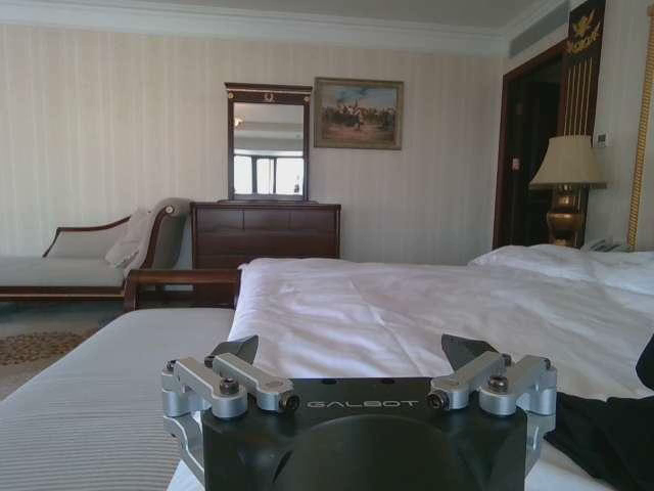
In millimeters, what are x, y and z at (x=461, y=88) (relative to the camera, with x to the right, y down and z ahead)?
(1209, -1494, 3682)

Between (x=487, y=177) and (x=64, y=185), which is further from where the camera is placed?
(x=487, y=177)

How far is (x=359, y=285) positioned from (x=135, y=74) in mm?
3204

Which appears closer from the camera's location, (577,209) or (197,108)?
(577,209)

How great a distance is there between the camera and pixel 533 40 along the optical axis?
10.693 feet

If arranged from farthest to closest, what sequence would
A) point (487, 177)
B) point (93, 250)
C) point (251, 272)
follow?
point (487, 177) > point (93, 250) > point (251, 272)

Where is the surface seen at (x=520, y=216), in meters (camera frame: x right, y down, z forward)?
(1.755, -0.322, 3.691)

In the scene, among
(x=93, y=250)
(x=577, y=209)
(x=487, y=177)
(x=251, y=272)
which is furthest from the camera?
(x=487, y=177)

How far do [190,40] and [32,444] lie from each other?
137.38 inches

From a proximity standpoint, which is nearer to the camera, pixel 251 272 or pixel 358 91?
pixel 251 272

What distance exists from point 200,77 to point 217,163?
731mm

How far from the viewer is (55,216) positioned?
11.161 ft

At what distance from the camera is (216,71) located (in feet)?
11.234

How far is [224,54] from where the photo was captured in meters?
3.418

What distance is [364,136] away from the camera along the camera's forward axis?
3616mm

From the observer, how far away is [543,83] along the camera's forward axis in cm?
354.0

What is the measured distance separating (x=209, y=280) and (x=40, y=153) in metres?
2.725

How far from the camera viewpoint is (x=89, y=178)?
3.401 m

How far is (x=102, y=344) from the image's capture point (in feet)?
3.825

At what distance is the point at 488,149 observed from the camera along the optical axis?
377.4 centimetres

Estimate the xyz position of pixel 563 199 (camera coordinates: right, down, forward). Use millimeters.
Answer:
(1501, -330, 2572)

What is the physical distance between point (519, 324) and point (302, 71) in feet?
10.648

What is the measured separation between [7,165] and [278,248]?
238.4 centimetres
